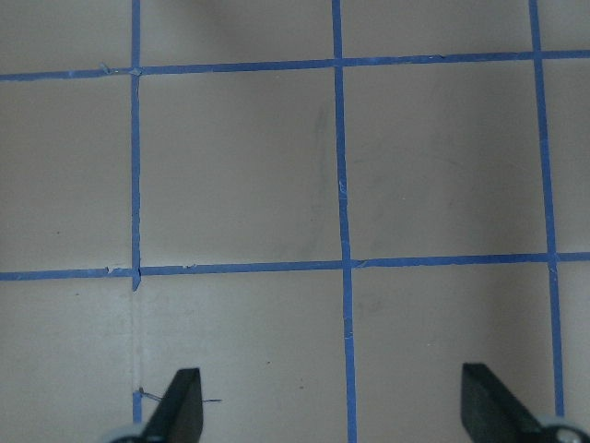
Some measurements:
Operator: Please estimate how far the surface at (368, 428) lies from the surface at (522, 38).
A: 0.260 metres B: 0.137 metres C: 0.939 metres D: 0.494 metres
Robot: D
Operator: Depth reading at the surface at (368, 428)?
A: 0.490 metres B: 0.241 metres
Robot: A
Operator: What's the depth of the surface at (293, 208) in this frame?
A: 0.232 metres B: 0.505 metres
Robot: B
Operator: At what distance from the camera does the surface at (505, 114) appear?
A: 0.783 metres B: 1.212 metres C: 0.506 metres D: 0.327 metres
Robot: C
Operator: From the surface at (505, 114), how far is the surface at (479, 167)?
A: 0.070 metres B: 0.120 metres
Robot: A
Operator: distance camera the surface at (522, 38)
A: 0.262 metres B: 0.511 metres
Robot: B
